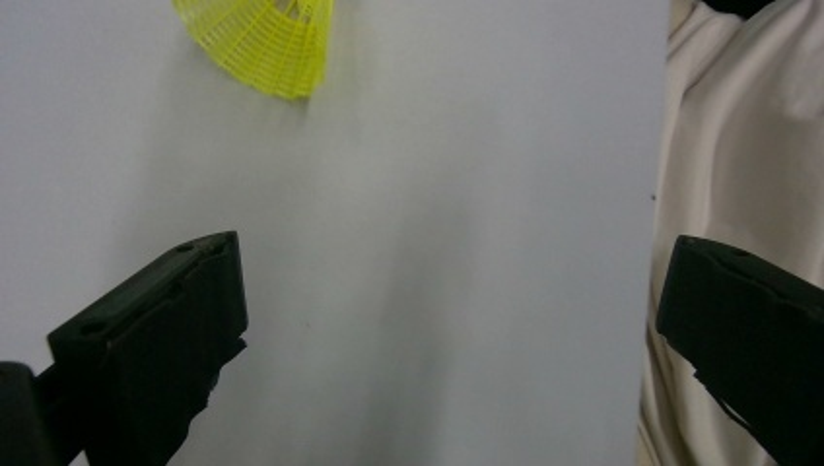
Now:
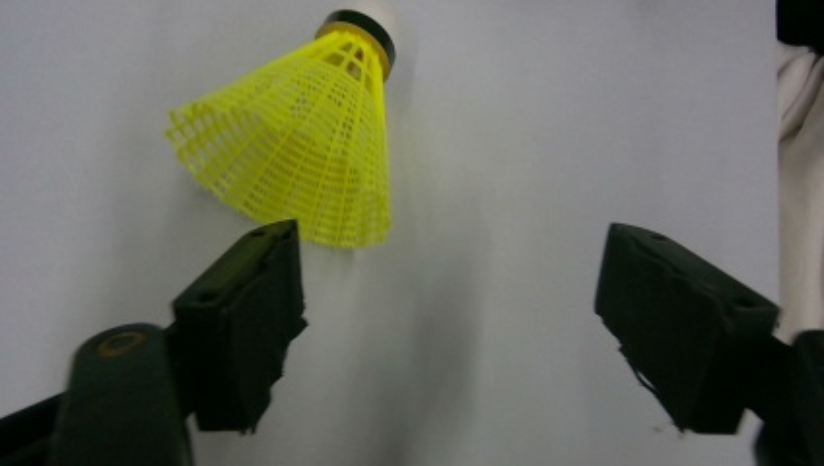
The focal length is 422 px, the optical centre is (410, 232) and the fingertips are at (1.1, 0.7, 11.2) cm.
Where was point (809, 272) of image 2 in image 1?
[697, 178]
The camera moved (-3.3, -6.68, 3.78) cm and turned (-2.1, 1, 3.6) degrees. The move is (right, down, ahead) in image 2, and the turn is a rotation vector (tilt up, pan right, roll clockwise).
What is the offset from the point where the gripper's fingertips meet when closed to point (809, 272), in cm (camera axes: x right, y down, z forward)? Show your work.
Match in image 1: (697, 178)
Lens distortion: small
Without the rotation = (697, 178) rotated by (2.1, -1, -3.6) degrees = (684, 145)
Disparity in y = 145 - 272 = -127 px
Pixels from centre = 145 - 232 = -87 px
Depth = (focal length · move down - pixels from centre · move ahead) / disparity = (422 · (-6.68) - (-87) · 3.78) / (-127) = (-2818.96 - (-328.86)) / (-127) = -2490.1 / (-127) = 19.6 cm
Right of the camera ≈ 18.7 cm
Down from the camera ≈ 1.9 cm
From the fingertips = (right, down, depth) - fingertips = (18.7, 1.9, 19.6) - (1.1, 0.7, 11.2) = (17.6, 1.2, 8.4) cm
Is that point where the fingertips would close? no
